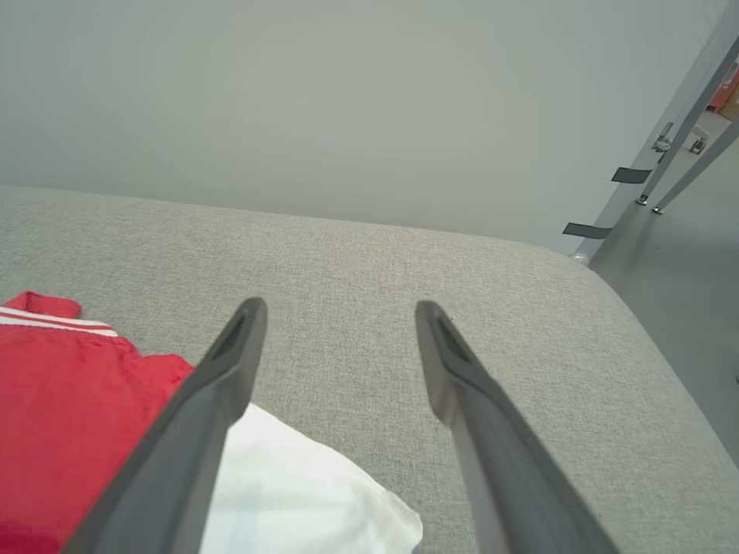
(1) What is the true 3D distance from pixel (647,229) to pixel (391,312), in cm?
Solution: 139.0 cm
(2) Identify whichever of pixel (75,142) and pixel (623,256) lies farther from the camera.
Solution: pixel (623,256)
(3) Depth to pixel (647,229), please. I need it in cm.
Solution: 133.2 cm
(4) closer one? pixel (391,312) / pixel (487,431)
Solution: pixel (487,431)
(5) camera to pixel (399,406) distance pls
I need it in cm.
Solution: 22.9 cm
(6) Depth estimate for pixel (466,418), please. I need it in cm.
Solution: 7.7 cm
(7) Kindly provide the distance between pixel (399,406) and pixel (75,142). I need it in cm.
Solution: 62.0 cm
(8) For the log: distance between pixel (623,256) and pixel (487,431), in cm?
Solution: 133.8 cm
